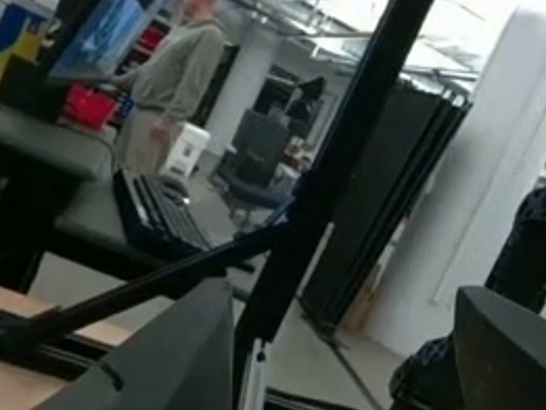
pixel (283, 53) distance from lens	507.7cm
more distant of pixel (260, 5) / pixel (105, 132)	pixel (260, 5)
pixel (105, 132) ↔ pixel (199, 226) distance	35.8cm
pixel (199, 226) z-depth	114.1cm
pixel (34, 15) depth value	97.0cm
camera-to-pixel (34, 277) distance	99.9cm
